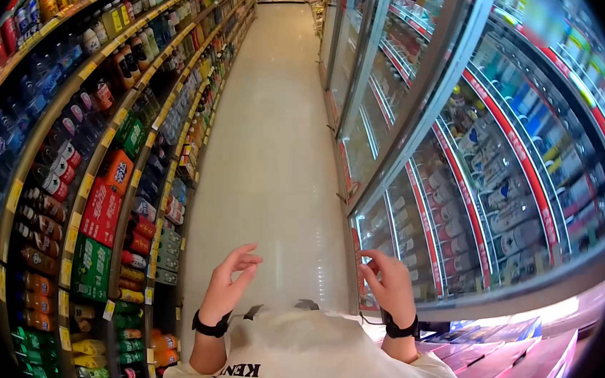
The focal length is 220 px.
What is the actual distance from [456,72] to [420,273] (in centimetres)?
76.4

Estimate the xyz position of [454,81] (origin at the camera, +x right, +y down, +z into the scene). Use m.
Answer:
(0.491, -0.334, 0.516)

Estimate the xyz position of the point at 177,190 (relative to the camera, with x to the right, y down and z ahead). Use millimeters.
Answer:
(-842, 17, 1307)

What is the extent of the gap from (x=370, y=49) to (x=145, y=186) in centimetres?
148.7

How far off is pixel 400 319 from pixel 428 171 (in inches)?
26.96

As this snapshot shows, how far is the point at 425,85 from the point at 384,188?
2.168ft

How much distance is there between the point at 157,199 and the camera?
105.5 cm

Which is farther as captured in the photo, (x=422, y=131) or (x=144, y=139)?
(x=144, y=139)

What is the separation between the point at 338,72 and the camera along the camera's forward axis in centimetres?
187.0

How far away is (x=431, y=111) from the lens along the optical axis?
2.093 ft

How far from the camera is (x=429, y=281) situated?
2.206 feet

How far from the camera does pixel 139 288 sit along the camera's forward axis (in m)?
0.789

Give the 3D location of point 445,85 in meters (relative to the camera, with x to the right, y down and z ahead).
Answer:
(0.465, -0.324, 0.536)

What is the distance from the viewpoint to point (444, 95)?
56.8cm

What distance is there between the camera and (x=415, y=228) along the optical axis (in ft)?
2.944

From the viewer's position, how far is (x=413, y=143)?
2.667 feet

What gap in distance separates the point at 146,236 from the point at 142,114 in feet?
2.021

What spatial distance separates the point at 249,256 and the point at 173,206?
3.851ft

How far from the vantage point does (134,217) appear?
31.95 inches
